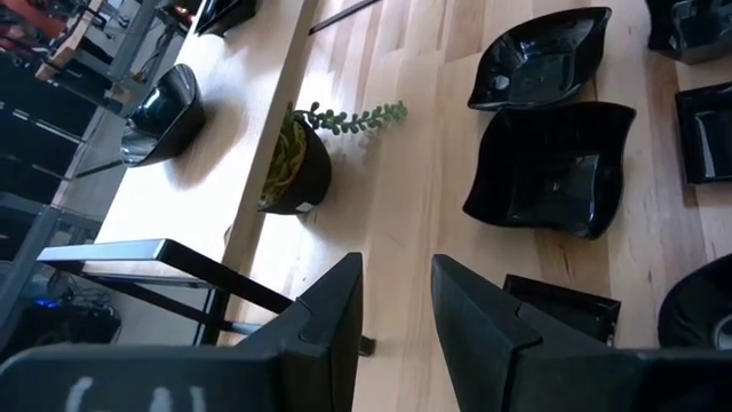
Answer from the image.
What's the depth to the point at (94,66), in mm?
Maybe 3400 millimeters.
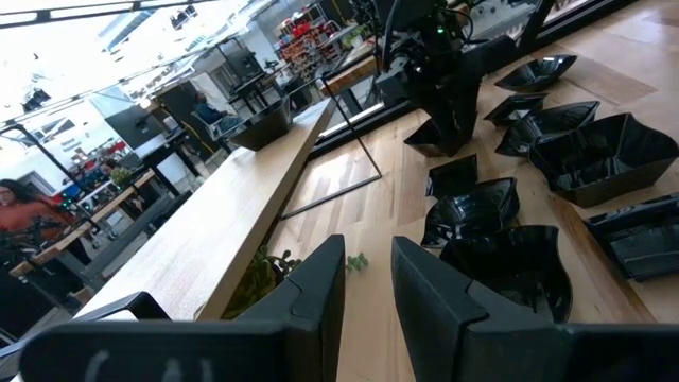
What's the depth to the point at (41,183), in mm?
Maybe 3504 millimeters.
